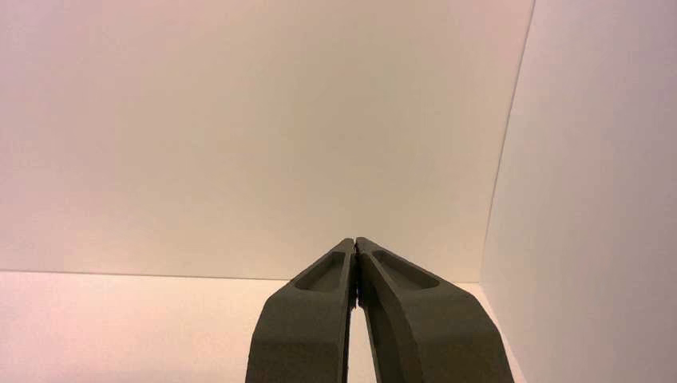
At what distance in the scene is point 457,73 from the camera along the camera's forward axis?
1.614 feet

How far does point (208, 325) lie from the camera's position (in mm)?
582

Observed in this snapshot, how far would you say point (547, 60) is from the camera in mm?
430

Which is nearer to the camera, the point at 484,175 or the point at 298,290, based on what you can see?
the point at 298,290

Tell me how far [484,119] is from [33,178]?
76.2 centimetres

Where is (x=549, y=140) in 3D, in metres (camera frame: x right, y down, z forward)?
(0.267, -0.061, 0.424)

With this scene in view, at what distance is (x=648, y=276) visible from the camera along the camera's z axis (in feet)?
0.958

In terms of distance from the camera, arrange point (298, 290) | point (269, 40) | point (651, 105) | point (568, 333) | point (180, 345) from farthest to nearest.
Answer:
point (180, 345) > point (269, 40) > point (568, 333) > point (651, 105) > point (298, 290)

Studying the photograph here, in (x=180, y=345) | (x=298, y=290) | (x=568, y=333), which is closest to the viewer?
(x=298, y=290)

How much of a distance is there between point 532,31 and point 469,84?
0.334 ft

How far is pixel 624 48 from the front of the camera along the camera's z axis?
0.318m

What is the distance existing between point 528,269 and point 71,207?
2.501 ft

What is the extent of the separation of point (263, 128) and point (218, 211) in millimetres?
180

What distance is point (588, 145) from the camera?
0.360 metres

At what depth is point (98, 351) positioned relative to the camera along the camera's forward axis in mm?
539

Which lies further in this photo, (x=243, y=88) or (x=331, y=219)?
(x=331, y=219)

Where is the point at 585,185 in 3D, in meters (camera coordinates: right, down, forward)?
(0.269, -0.004, 0.364)

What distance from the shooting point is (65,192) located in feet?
1.955

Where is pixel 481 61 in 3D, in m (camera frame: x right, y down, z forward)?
(0.206, -0.184, 0.484)

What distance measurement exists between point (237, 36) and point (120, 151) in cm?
28.1

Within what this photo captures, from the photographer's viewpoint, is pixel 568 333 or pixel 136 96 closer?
pixel 568 333

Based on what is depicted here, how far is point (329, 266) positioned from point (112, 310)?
0.675 metres

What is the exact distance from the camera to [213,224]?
0.613m
